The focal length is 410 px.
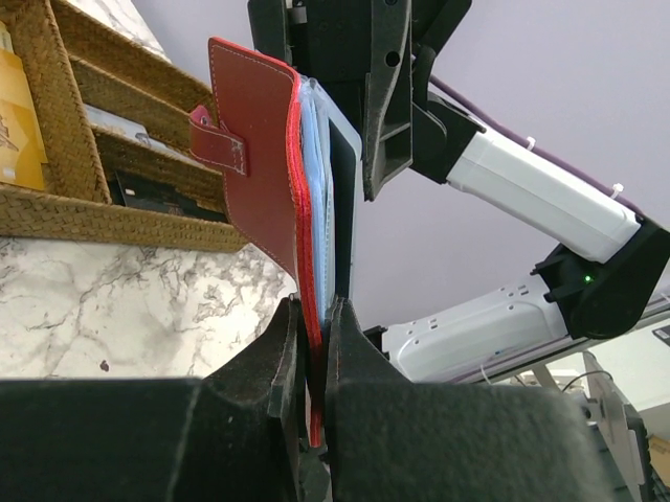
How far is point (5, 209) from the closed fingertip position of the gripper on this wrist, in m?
0.269

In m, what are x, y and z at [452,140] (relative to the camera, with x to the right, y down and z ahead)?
(0.092, -0.093, 0.331)

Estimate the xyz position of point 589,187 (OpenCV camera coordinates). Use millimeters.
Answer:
(224, -61, 362)

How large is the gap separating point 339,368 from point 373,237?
2.279ft

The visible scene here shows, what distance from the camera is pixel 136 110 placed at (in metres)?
0.483

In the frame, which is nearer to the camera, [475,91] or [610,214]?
[610,214]

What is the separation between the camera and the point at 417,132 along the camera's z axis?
0.315m

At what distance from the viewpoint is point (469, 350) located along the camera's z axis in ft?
1.496

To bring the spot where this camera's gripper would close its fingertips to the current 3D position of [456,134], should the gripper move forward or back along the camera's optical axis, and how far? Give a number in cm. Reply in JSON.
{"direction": "forward", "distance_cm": 18.0}

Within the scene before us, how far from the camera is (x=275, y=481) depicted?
6.5 cm

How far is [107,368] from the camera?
1.115ft

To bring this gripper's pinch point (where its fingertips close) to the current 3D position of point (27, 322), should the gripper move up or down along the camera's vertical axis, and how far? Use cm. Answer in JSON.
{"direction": "down", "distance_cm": 3.1}

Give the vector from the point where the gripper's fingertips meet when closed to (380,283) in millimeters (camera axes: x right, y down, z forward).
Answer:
(89, 36, 653)

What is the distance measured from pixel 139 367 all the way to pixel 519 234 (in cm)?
61.8

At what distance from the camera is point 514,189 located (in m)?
0.355

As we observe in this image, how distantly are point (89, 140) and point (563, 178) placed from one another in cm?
41.5

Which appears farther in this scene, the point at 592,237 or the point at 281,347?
the point at 592,237

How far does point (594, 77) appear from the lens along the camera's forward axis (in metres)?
0.589

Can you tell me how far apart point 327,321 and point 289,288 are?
57.1 centimetres

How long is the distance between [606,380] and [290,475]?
865mm

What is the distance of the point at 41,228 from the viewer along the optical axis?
0.323 meters

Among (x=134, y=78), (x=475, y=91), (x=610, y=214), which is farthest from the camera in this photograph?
(x=475, y=91)

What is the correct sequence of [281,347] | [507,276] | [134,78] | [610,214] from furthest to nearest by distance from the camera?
[507,276] → [134,78] → [610,214] → [281,347]

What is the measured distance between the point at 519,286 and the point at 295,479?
42.4 cm

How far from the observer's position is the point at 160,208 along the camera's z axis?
464 millimetres

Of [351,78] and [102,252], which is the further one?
[102,252]

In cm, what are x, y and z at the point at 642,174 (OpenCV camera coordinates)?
(46.5, -12.6, 62.1)
